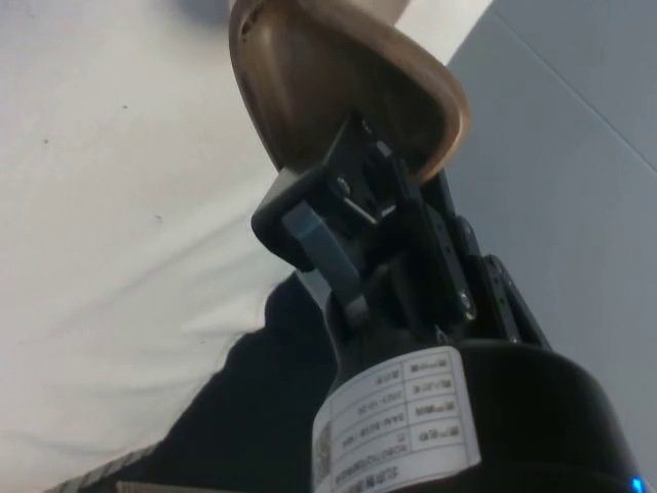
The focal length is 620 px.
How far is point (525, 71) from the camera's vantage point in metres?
1.020

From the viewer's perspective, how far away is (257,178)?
0.549 metres

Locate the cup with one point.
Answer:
(339, 98)

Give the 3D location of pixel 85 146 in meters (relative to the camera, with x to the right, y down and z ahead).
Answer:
(-0.150, -0.068, 0.386)

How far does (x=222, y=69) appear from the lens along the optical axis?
0.405 m

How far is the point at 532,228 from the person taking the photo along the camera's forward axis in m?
1.044

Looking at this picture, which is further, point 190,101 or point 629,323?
point 629,323

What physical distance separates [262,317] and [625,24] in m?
0.703

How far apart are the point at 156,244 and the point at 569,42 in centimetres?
76.9

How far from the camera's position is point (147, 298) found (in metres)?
0.609

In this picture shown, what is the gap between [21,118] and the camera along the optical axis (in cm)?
33.8

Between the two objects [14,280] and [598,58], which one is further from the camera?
[598,58]

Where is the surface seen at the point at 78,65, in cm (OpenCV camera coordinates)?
(-13.3, -10.2, 33.3)

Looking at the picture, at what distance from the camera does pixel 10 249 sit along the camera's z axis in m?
0.420

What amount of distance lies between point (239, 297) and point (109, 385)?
18.1cm

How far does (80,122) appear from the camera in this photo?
36.7 cm

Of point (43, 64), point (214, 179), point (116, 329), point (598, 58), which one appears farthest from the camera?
point (598, 58)

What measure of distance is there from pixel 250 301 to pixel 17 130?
479 millimetres
